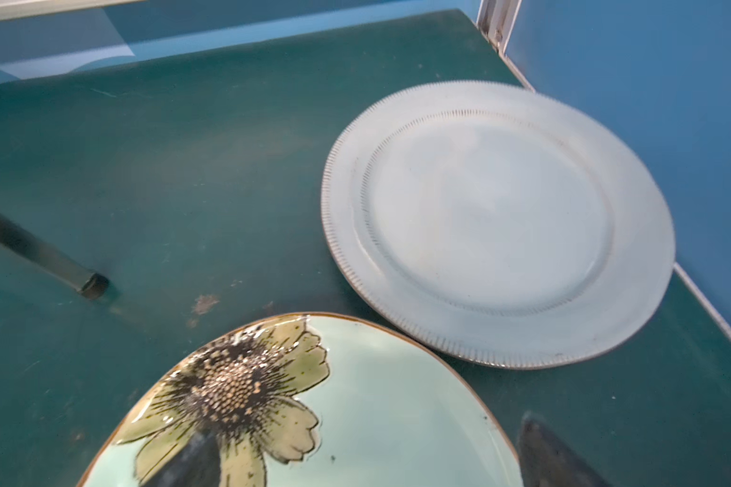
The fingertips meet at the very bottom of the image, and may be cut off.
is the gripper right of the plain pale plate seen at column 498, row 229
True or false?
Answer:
False
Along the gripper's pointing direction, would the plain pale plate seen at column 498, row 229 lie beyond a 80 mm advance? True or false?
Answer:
True
